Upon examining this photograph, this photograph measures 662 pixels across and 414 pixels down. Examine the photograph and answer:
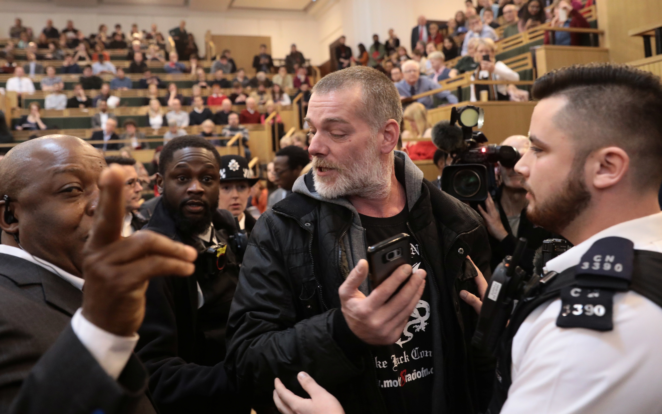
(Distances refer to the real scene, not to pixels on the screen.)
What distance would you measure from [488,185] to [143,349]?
1.70m

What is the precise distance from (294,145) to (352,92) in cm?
270

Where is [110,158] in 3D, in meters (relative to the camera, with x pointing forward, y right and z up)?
(4.32, -1.94, 0.43)

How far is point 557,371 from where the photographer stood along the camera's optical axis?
34.5 inches

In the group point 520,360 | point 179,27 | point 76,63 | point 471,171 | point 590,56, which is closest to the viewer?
point 520,360

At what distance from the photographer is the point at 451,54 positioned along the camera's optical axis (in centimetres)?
1050

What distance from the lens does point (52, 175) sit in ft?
4.23

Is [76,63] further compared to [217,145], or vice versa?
[76,63]

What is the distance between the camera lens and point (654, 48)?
7.00 metres

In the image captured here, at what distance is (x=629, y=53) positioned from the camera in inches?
275

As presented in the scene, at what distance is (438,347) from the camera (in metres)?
1.50

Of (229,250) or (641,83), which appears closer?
(641,83)

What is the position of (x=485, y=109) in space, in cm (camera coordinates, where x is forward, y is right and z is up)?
(624, 195, 124)

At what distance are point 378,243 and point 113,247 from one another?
73cm

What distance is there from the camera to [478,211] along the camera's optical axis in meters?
2.54

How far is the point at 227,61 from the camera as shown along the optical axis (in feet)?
48.6

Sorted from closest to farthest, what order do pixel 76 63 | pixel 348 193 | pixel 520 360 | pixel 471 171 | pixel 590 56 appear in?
pixel 520 360
pixel 348 193
pixel 471 171
pixel 590 56
pixel 76 63

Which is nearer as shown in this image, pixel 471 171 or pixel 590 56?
pixel 471 171

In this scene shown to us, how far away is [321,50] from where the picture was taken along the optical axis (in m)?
17.6

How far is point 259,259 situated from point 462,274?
64 centimetres

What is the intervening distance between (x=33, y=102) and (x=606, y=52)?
1194cm

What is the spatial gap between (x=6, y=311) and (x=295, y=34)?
1784 cm

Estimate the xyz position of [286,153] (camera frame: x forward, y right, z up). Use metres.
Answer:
(4.20, -0.38, 0.45)
